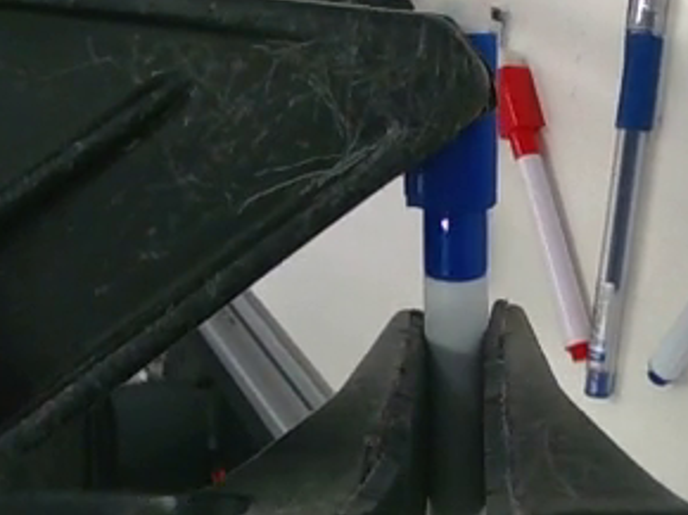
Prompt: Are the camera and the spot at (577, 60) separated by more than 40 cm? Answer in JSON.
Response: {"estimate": false}

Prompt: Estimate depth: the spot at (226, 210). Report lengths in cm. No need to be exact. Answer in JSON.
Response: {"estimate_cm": 11}

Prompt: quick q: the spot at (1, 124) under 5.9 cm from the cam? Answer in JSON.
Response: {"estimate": false}

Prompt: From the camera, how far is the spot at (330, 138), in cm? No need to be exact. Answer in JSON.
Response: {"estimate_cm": 11}

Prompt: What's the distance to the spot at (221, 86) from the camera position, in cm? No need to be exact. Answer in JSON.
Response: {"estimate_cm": 11}

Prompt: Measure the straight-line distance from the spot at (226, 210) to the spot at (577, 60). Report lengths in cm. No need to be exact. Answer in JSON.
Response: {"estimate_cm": 21}

